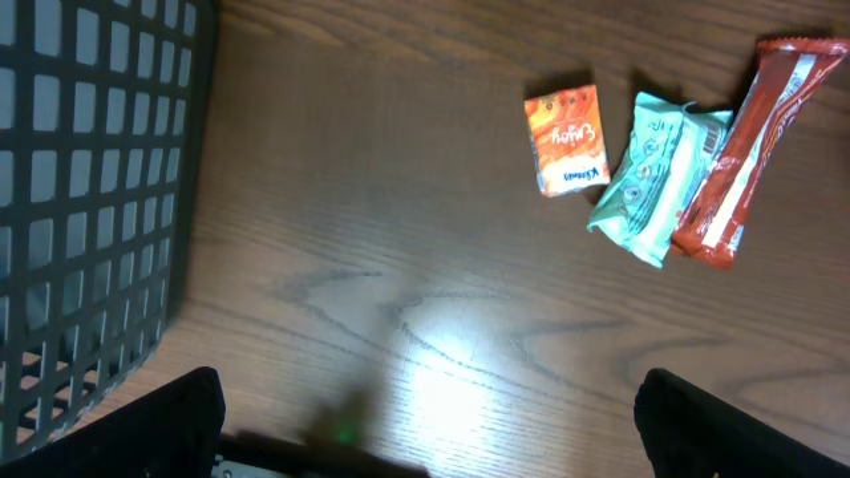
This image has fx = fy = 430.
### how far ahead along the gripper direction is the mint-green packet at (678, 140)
232 millimeters from the fingertips.

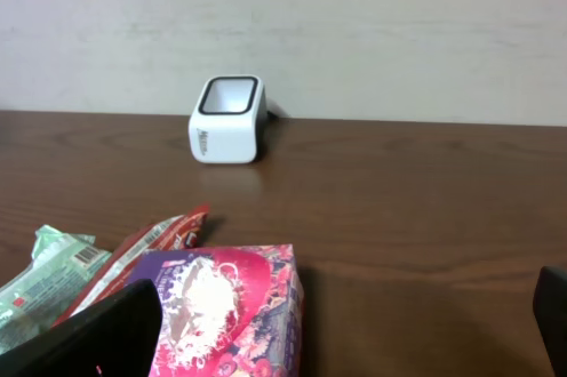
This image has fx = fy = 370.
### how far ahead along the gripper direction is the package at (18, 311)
118 millimeters from the fingertips.

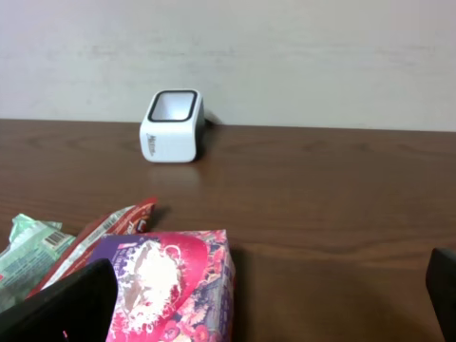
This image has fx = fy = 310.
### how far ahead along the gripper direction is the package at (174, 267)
114 millimeters from the fingertips.

